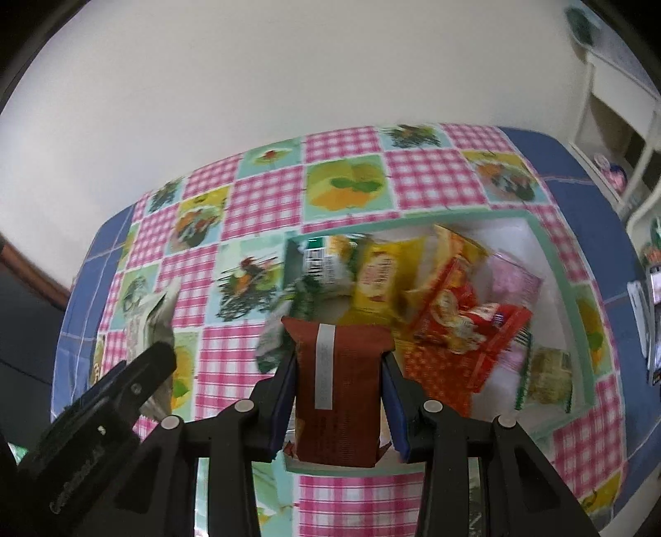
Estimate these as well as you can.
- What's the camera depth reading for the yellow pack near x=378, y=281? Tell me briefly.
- Depth: 20.3 cm.
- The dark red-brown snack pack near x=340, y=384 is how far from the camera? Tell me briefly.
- The depth is 10.5 cm.
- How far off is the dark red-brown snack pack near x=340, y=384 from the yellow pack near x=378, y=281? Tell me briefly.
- About 11.3 cm, straight-line.
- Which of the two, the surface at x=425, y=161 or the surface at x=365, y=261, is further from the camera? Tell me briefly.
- It would be the surface at x=425, y=161.
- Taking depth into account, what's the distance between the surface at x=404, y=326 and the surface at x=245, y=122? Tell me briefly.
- Roughly 43.5 cm in a straight line.
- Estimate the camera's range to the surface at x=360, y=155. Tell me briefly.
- About 34.9 cm from the camera.
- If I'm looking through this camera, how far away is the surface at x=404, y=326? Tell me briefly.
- Estimated at 19.5 cm.
